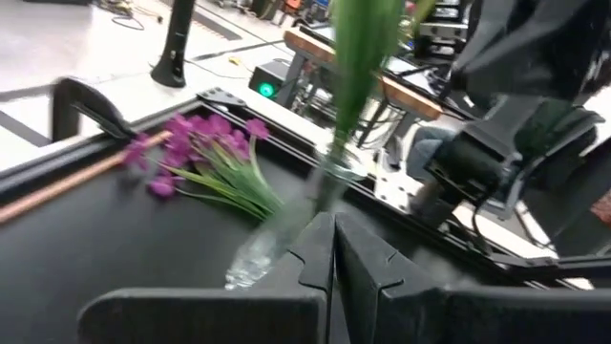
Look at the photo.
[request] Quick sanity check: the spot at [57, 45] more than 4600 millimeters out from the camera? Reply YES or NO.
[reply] NO
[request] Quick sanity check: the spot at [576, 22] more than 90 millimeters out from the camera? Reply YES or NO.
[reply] YES
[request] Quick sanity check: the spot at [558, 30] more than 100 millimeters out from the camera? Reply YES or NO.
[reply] YES
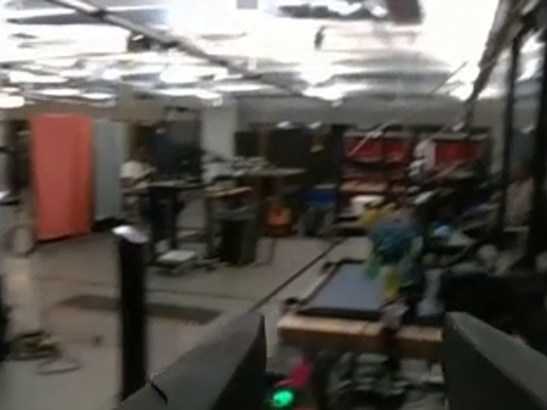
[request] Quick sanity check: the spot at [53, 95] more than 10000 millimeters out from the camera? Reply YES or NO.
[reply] NO
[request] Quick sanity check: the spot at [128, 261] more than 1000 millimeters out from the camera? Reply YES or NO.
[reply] YES
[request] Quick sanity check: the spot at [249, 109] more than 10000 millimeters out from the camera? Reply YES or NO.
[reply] NO
